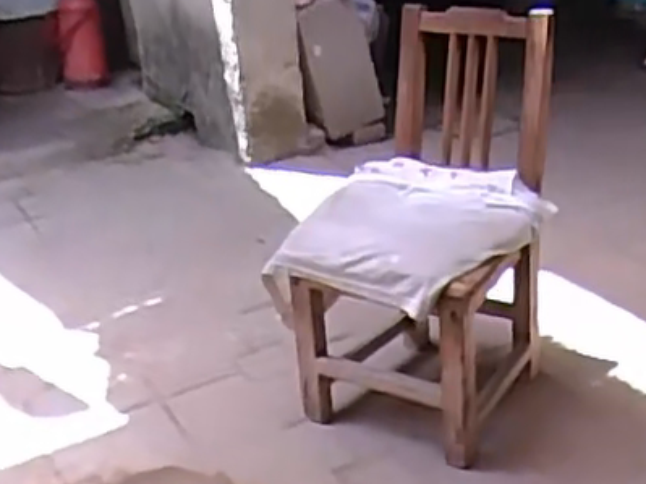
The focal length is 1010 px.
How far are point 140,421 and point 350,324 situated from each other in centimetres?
41.0

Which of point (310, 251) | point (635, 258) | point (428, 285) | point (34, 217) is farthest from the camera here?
point (34, 217)

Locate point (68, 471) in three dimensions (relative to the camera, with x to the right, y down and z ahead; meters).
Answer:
(-0.409, 0.370, 1.644)

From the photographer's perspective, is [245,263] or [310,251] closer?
[310,251]

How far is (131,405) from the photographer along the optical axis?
180.2 cm

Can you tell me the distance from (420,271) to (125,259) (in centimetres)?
115.3

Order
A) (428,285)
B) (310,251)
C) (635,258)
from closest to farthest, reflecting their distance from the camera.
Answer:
(428,285)
(310,251)
(635,258)

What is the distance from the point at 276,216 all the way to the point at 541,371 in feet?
3.250

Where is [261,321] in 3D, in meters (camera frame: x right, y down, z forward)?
(-0.122, 0.158, 2.019)

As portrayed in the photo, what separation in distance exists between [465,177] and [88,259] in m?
1.111

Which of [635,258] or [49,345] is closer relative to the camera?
[49,345]

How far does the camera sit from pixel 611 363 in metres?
1.808

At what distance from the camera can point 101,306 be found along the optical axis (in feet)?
7.222

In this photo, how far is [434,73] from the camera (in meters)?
1.731

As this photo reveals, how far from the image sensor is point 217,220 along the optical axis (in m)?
2.604

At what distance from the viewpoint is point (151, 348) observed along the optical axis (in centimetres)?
199.0

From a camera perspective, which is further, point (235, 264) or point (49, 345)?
point (235, 264)

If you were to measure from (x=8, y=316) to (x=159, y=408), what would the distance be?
58.1cm

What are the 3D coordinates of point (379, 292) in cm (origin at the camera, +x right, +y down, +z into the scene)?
(8.4, 7.4, 149.6)

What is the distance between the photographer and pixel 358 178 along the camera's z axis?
1.699 m

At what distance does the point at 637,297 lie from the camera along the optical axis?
220.8 cm

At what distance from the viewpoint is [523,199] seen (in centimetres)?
160.3

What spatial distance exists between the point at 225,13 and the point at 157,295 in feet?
3.396
